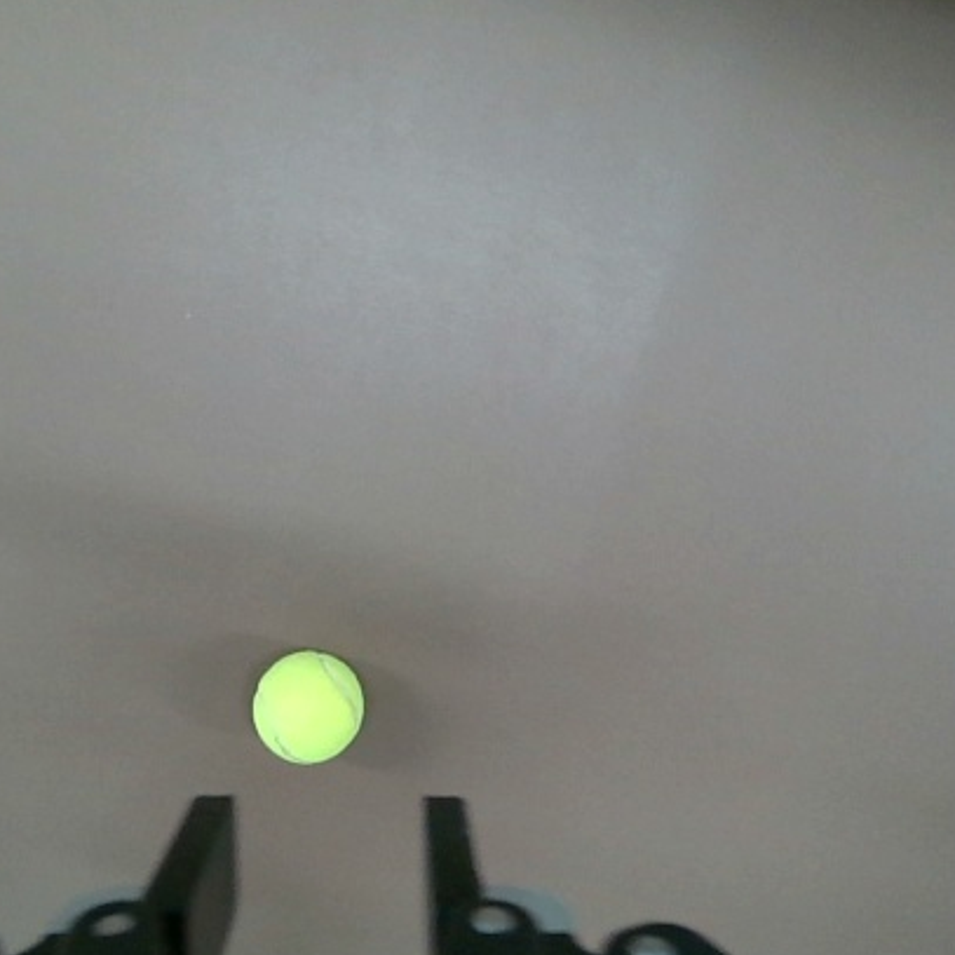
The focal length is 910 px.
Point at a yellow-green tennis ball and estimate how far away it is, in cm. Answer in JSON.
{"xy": [310, 702], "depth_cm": 51.6}
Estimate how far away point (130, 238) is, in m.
0.506
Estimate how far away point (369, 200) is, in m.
0.506
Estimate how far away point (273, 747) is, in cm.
52.6
